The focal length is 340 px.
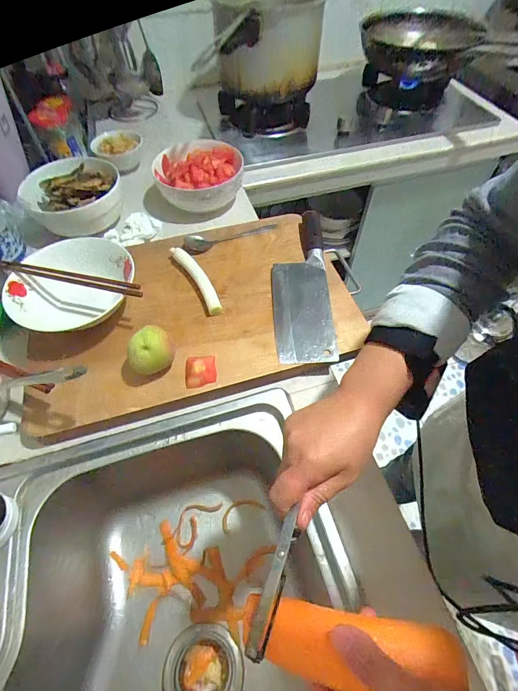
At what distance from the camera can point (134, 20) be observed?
876 mm

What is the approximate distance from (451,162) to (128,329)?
0.86m

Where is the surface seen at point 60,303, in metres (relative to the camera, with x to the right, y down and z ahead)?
(-0.304, -0.065, 0.521)

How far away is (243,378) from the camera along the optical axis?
45.9 centimetres

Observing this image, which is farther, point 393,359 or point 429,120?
point 429,120

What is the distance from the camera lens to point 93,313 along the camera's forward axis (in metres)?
0.51

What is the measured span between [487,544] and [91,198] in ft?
2.62

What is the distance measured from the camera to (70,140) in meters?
0.72

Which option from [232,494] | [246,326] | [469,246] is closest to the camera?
[469,246]

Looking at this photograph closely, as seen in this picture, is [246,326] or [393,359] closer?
[393,359]

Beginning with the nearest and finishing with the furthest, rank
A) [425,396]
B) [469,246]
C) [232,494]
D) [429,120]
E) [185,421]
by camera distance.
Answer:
[469,246]
[425,396]
[185,421]
[232,494]
[429,120]

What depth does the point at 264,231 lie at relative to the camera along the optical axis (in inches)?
24.45

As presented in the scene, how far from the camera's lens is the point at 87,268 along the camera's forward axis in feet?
1.68

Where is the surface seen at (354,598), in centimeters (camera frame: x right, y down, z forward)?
(9.8, 25.9, 35.0)

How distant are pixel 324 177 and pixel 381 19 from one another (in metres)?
0.41

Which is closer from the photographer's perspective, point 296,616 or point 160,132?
point 296,616

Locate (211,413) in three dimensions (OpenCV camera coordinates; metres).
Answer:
(-0.064, 0.092, 0.458)

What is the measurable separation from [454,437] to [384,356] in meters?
0.32

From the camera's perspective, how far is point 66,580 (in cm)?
49.2

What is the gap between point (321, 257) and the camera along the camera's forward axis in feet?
1.85

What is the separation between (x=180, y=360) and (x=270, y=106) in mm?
737

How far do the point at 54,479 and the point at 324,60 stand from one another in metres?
1.11

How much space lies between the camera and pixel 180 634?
0.49 m
